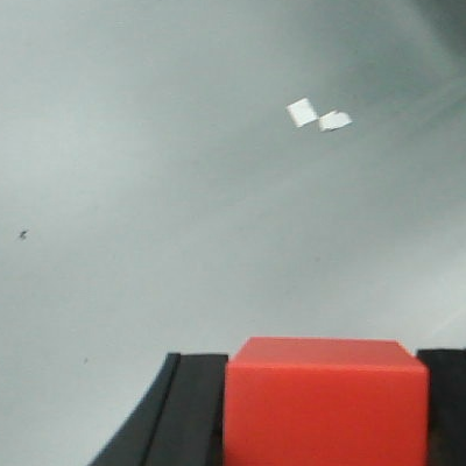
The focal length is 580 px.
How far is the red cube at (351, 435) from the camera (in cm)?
9.5
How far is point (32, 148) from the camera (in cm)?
148.1
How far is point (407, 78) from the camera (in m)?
1.33
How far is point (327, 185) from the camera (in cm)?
100.0
